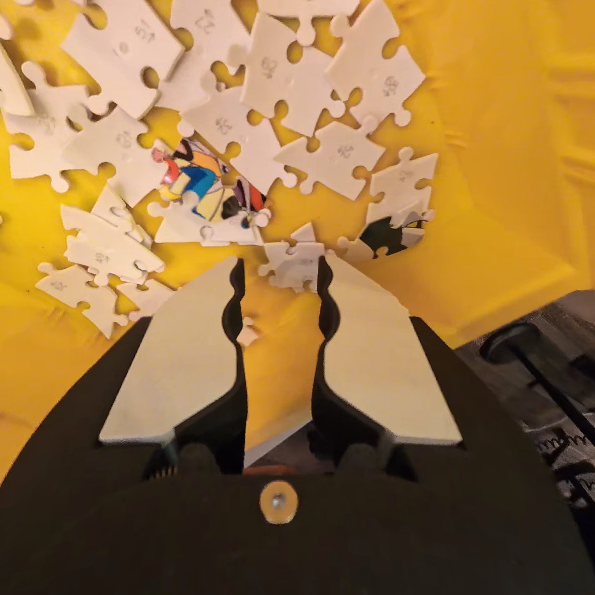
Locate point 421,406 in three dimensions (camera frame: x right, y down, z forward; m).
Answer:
(0.026, 0.023, 0.070)

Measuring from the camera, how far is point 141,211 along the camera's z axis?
0.12 m

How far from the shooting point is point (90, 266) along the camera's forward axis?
129mm

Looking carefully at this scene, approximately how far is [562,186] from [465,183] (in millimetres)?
47

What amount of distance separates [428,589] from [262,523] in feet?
0.08

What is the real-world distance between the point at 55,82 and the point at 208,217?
2.37 inches

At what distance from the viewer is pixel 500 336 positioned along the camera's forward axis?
1409 millimetres

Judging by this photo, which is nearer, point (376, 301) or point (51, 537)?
point (51, 537)

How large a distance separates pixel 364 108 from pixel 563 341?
1835mm

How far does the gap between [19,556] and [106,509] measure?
14mm

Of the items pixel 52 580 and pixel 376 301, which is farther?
pixel 376 301

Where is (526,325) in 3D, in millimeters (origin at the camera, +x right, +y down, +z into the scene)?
(948, 108, 1378)

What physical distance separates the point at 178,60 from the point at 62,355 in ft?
0.43

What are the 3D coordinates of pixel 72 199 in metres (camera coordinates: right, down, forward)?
(-0.086, -0.038, 0.112)

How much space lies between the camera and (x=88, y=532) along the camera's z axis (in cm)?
4.6

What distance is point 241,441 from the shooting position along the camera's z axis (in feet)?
0.49

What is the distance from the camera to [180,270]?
14.0 centimetres

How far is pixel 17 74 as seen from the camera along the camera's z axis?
8.4 centimetres

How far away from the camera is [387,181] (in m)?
0.13

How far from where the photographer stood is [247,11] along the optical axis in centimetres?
8.8
